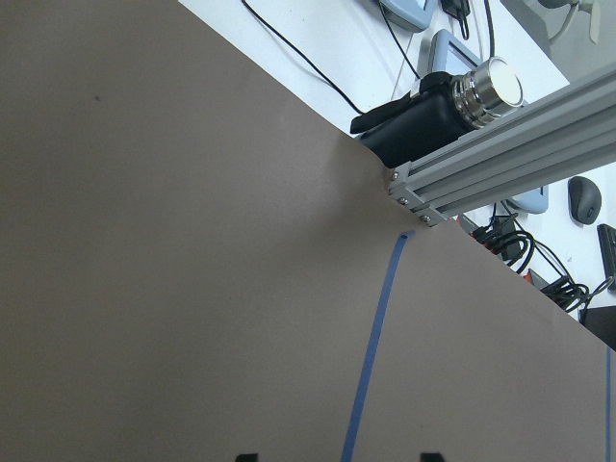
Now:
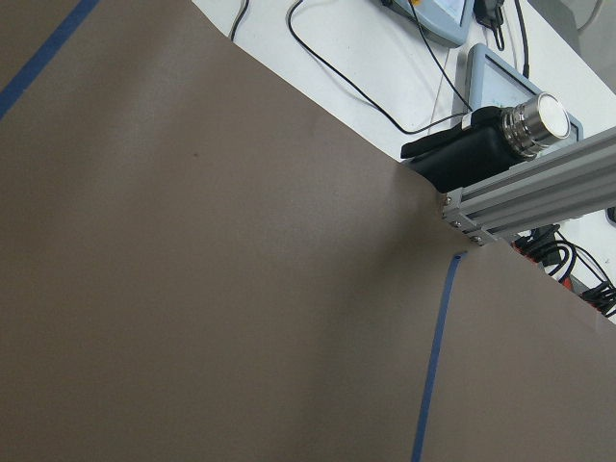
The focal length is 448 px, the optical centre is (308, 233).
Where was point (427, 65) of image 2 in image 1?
[388, 47]
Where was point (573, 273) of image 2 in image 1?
[532, 267]
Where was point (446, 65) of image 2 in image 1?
[408, 49]
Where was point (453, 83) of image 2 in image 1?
[415, 67]
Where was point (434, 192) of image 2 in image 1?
[381, 167]
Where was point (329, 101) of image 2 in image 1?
[278, 73]
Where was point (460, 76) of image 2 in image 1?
[423, 62]
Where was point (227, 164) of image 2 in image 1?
[136, 113]
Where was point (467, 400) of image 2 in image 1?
[408, 392]
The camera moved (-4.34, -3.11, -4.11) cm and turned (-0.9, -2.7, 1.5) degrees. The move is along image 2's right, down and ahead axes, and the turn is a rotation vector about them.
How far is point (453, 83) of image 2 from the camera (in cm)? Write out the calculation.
Same point in image 1: (415, 67)
Lens distortion: small
Without the rotation = (415, 67) rotated by (0.9, 2.7, -1.5) degrees = (434, 54)
Parallax in y = 54 - 83 = -29 px
Pixels from centre = 54 - 233 = -179 px
Depth = (focal length · move down - pixels from centre · move ahead) / parallax = (448 · (-3.11) - (-179) · (-4.11)) / (-29) = (-1393.28 - 735.69) / (-29) = -2128.97 / (-29) = 73.4 cm
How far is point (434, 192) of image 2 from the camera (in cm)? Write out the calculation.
Same point in image 1: (381, 167)
Lens distortion: small
Without the rotation = (381, 167) rotated by (0.9, 2.7, -1.5) degrees = (401, 157)
Parallax in y = 157 - 192 = -35 px
Pixels from centre = 157 - 233 = -76 px
Depth = (focal length · move down - pixels from centre · move ahead) / parallax = (448 · (-3.11) - (-76) · (-4.11)) / (-35) = (-1393.28 - 312.36) / (-35) = -1705.64 / (-35) = 48.7 cm
